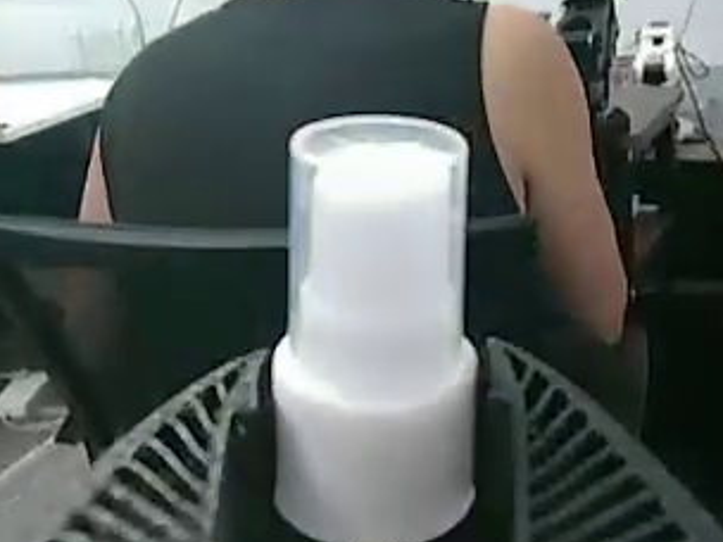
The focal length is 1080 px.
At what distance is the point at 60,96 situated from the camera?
246.7cm

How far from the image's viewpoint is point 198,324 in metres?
0.79

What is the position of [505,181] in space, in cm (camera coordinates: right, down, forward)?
(11.3, -7.0, 83.5)

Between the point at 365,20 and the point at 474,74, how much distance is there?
3.76 inches

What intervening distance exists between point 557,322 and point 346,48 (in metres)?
0.29

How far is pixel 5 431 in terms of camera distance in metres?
2.45

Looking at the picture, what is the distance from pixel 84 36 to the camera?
2722 millimetres

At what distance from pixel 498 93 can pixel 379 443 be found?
2.367 ft

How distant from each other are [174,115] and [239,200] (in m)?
0.09

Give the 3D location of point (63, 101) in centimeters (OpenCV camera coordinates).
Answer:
(-65.9, -37.8, 240.5)

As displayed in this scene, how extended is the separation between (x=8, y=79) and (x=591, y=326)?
220.2cm

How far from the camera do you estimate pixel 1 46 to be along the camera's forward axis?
2825 millimetres

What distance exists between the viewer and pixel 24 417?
2.50 meters

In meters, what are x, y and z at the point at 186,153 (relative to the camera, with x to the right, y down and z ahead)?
(-0.139, -0.094, 0.861)

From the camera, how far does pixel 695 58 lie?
191.7 cm

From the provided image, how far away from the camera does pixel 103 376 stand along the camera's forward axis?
839 millimetres

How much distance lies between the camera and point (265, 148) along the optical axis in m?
0.83

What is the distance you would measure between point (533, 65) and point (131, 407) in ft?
1.34
